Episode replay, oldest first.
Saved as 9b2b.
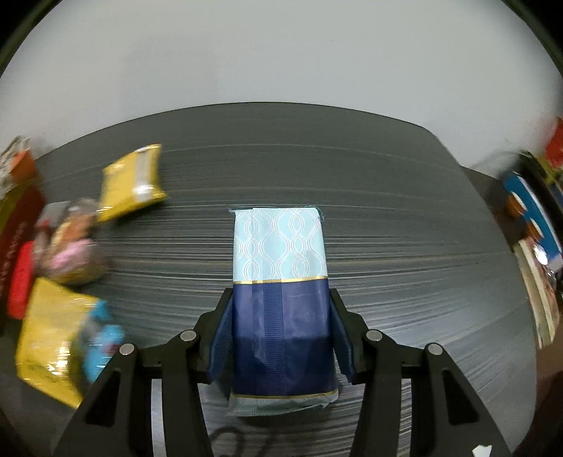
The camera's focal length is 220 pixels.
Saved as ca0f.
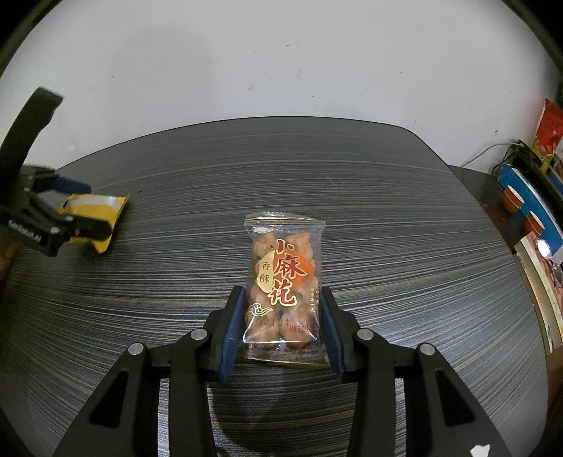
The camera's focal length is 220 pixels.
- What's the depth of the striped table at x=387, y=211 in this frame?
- It's about 180 millimeters away.
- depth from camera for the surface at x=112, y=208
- About 162 millimeters.
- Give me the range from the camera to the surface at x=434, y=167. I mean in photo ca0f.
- Maybe 242 millimeters.
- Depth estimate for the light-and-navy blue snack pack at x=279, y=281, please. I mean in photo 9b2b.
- I'd estimate 111 millimeters.
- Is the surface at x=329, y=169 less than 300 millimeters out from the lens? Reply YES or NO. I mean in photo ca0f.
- YES
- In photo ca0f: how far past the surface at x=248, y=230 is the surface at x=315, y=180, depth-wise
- by 67 millimeters
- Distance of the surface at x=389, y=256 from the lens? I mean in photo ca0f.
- It's roughly 148 millimeters from the lens.
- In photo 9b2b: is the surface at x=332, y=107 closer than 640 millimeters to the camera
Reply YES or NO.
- YES
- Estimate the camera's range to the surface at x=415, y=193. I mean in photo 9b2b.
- Roughly 207 millimeters.
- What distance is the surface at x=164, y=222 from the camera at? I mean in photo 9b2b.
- Depth: 168 millimeters.
